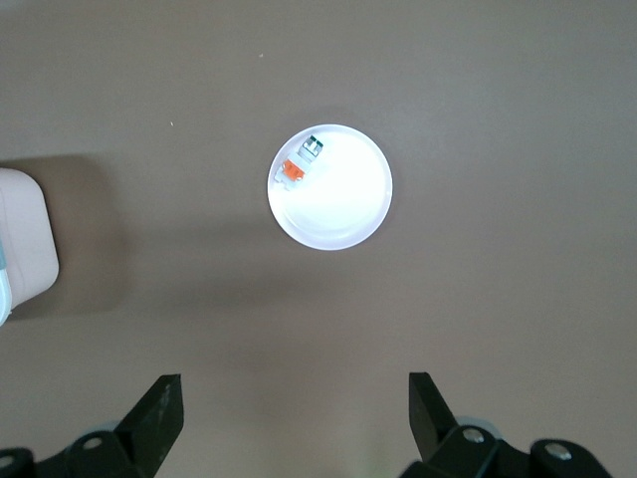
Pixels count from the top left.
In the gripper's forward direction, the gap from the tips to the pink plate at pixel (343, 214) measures 17 inches.
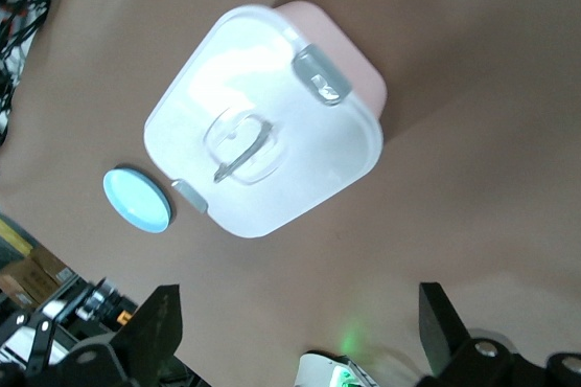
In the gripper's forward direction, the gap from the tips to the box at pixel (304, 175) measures 14 inches.
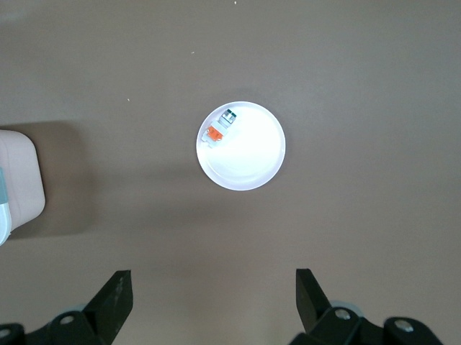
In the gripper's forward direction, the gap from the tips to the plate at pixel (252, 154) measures 17 inches.
